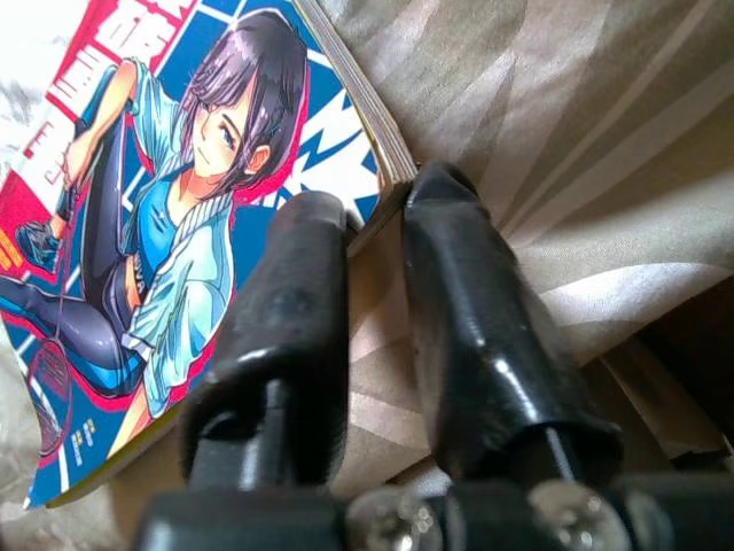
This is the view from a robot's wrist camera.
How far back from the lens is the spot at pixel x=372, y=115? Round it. ~11 cm
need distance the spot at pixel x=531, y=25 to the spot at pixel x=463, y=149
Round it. ~3 cm
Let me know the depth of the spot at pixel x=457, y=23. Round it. ~10 cm
